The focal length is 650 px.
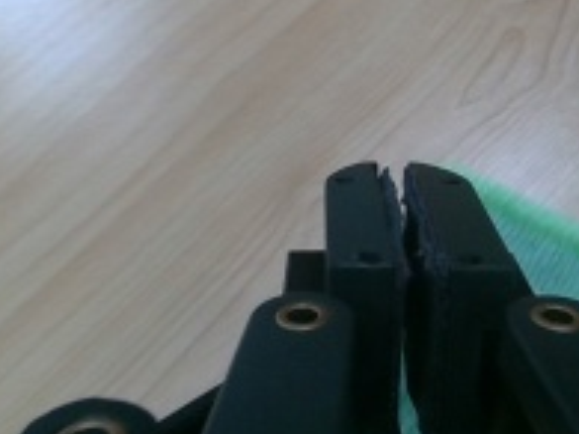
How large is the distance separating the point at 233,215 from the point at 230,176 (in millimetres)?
13

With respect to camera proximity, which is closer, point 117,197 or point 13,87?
point 117,197

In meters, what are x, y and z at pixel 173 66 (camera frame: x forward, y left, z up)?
(0.217, 0.037, 0.049)

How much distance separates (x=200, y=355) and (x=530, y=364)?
113mm

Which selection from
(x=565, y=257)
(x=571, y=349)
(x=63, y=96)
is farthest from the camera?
(x=63, y=96)

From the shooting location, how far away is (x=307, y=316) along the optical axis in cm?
8.3

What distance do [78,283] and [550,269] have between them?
12.9cm

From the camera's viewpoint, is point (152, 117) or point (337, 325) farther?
point (152, 117)

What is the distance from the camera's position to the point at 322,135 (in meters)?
0.196

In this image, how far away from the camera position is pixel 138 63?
22.0 centimetres

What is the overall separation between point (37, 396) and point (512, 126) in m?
0.151

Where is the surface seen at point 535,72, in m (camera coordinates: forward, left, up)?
(0.195, -0.077, 0.045)

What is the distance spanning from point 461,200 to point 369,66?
0.106 m

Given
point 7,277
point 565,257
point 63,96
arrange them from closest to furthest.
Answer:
point 565,257
point 7,277
point 63,96

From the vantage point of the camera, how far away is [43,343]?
0.178 m

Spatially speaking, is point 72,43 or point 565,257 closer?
point 565,257

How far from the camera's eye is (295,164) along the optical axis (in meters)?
0.192

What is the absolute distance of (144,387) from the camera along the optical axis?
168 millimetres

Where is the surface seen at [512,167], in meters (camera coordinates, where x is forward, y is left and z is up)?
(0.181, -0.064, 0.014)

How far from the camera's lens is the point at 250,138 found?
0.199 metres

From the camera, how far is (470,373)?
0.282 ft

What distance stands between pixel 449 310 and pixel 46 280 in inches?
5.33

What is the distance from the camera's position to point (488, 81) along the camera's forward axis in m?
0.196
